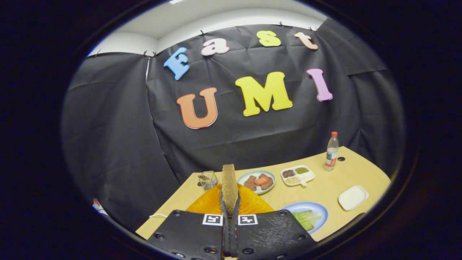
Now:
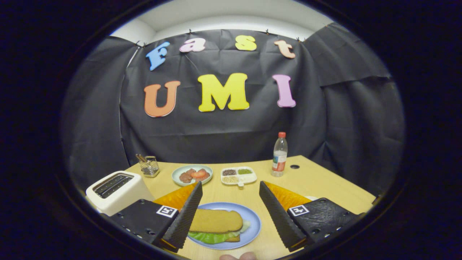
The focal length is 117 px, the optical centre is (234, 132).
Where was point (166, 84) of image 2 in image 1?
[201, 93]
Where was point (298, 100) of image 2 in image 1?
[333, 92]
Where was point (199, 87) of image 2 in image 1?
[239, 91]
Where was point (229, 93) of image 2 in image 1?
[271, 94]
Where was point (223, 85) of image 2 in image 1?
[263, 86]
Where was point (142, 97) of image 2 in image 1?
[177, 110]
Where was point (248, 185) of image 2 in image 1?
[308, 183]
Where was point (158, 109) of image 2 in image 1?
[200, 120]
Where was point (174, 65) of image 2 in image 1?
[203, 71]
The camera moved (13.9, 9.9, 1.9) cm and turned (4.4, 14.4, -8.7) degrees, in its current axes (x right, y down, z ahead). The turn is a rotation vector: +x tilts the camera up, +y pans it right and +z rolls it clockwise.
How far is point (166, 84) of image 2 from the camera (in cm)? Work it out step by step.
In image 1: (201, 93)
Lens distortion: too large to triangulate
Depth by eye ≈ 71.5 cm
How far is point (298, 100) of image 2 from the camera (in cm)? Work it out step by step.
In image 1: (333, 92)
Lens distortion: too large to triangulate
Depth by eye ≈ 82.3 cm
